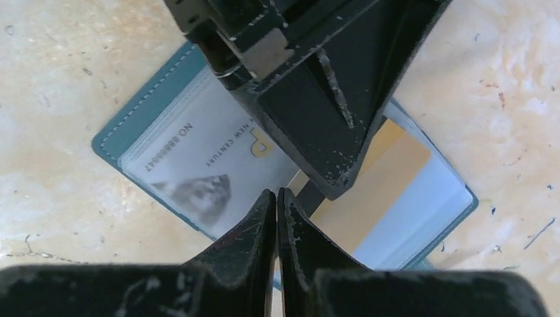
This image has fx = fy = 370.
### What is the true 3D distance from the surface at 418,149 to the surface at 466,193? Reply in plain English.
Looks like 3.9 cm.

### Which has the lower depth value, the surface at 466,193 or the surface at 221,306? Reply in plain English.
The surface at 221,306, by the look of it.

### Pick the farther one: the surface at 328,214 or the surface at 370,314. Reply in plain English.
It would be the surface at 328,214.

